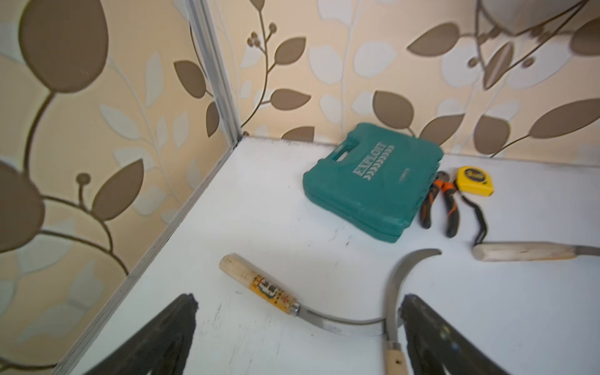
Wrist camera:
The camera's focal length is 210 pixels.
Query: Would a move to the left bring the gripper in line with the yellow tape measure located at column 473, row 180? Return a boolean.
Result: False
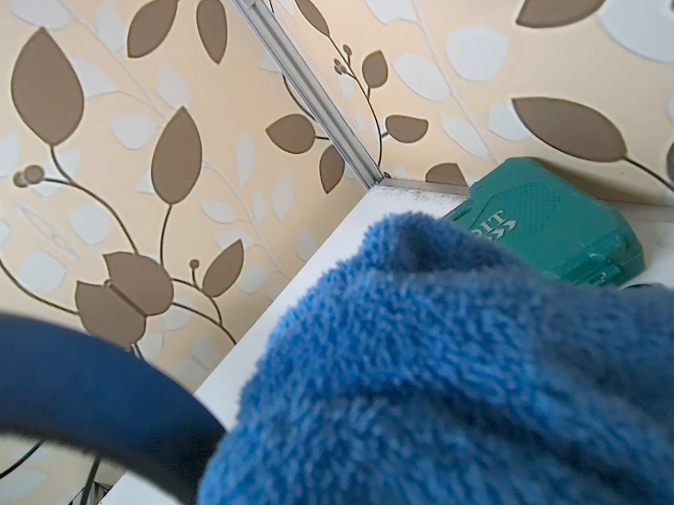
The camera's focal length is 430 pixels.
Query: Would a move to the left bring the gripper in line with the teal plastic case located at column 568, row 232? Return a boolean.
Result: False
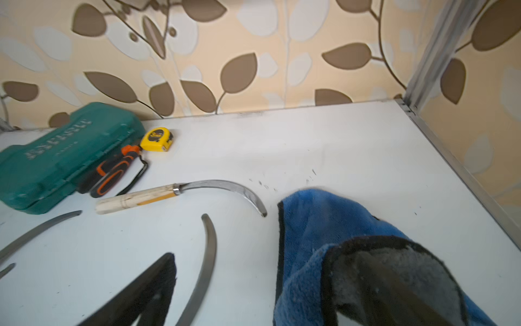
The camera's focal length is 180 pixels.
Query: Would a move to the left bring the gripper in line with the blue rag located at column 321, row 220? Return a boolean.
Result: False
